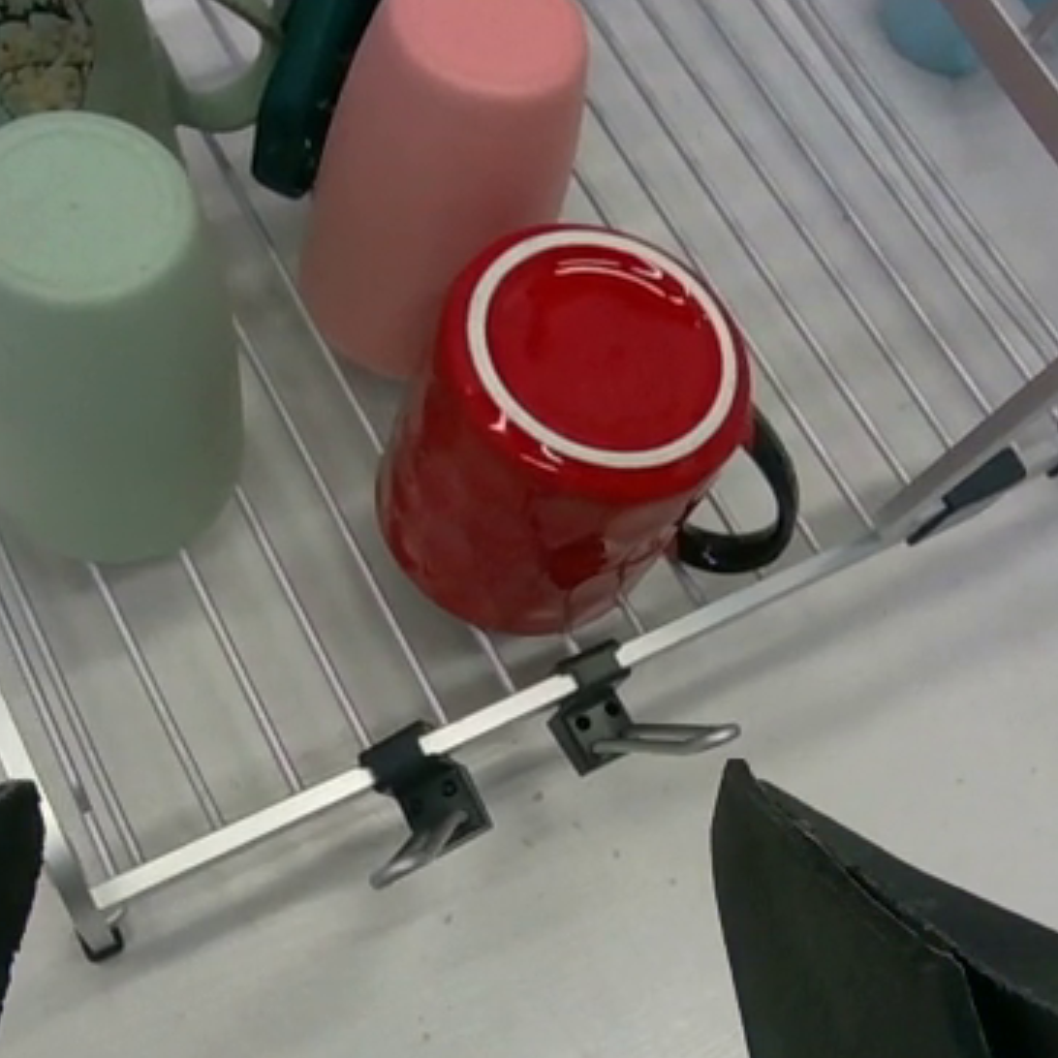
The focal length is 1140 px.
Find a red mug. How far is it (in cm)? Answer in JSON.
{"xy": [576, 414], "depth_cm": 27.1}
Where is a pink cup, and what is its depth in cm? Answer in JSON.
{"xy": [454, 132], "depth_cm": 28.1}
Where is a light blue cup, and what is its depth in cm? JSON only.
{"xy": [919, 27], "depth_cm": 50.9}
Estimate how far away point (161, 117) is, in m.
0.329
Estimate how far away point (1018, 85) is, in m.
0.235
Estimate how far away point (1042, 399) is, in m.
0.259
